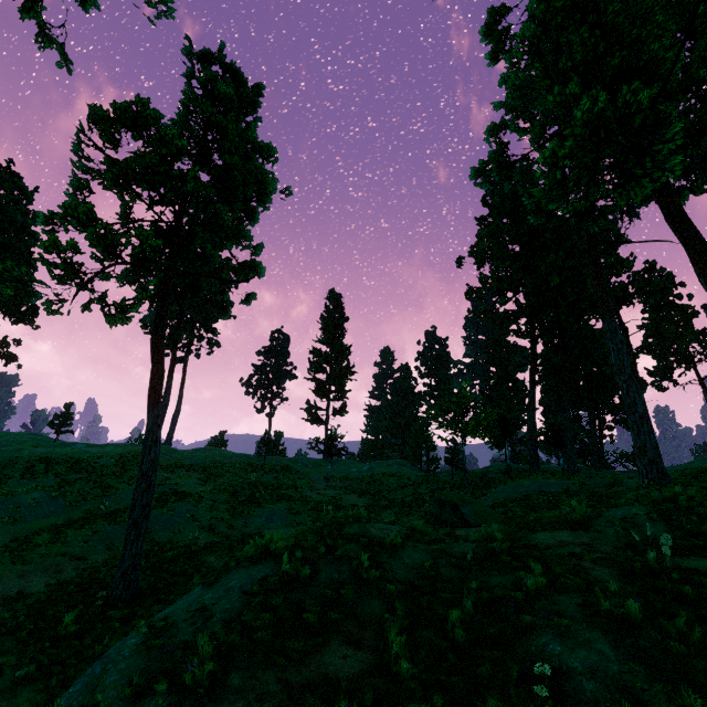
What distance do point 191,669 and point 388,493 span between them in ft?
76.4

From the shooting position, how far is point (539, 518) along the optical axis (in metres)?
11.8

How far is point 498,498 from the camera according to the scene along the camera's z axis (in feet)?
68.9

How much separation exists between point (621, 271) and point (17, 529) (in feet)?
192

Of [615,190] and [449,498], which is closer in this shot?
[615,190]

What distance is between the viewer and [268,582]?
279 inches

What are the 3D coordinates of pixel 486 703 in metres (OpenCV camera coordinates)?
(1.73, 4.54, 4.59)

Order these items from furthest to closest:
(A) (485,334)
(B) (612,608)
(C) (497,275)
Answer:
(A) (485,334) > (C) (497,275) > (B) (612,608)

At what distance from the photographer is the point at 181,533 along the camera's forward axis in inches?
706

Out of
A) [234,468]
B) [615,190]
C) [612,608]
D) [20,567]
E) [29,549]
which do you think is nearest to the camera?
[612,608]

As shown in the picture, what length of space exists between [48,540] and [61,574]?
3.62 m

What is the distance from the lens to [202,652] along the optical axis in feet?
16.9

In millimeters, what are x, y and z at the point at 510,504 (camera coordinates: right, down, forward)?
(7863, 7531, 17656)

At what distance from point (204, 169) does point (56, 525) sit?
19946 millimetres

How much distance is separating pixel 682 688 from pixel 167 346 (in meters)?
49.6

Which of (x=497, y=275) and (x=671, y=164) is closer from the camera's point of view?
(x=671, y=164)

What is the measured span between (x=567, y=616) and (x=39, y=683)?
1058cm

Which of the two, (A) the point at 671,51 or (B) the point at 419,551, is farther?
(A) the point at 671,51

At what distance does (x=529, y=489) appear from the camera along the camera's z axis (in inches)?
818

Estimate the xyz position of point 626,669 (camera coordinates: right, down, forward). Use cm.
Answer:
(359, 416, 464)

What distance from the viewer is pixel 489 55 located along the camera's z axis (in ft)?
61.3

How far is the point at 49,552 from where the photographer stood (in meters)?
15.3

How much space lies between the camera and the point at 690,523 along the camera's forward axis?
862cm
